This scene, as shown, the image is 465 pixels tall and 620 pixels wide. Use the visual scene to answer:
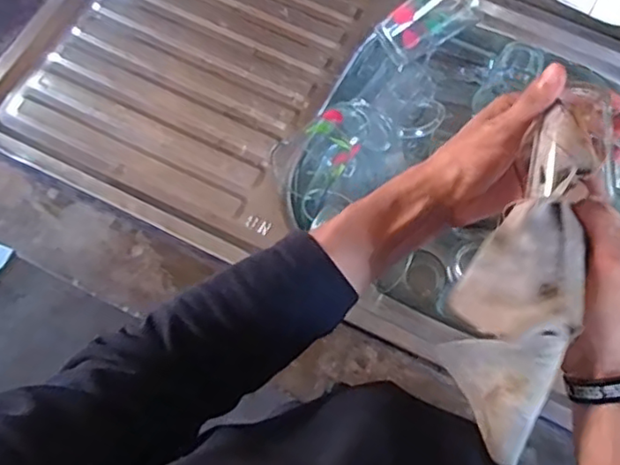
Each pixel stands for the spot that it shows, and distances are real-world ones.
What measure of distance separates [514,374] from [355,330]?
244 mm

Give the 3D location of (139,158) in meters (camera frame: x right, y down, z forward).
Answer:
(-0.170, -0.080, 0.684)

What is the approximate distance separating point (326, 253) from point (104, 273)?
1.010 ft

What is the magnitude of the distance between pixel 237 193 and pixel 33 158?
22.0 centimetres

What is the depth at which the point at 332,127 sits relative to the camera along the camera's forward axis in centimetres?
64.9

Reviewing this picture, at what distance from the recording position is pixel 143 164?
0.681m

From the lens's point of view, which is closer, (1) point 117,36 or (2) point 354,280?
(2) point 354,280

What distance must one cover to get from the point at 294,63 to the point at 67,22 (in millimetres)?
265

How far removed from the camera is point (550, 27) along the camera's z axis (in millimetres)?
638

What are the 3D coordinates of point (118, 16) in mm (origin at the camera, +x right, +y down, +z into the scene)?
(-211, -249, 743)

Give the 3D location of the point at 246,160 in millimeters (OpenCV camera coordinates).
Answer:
(-61, -77, 662)

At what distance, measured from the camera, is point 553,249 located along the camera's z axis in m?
0.345

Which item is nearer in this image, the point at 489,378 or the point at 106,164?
the point at 489,378

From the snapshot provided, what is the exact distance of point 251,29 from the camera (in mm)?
705

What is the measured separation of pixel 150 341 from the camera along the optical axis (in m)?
0.421

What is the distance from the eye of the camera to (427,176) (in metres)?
0.422

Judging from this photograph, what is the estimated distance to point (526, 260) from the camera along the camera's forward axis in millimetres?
342

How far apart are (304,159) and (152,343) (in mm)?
290

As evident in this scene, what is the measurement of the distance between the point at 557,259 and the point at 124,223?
0.460m

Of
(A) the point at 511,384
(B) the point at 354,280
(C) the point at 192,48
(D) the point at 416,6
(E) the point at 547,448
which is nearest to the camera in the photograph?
(A) the point at 511,384

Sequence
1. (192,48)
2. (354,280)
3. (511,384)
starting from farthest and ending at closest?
(192,48)
(354,280)
(511,384)

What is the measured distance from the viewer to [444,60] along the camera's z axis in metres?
0.710
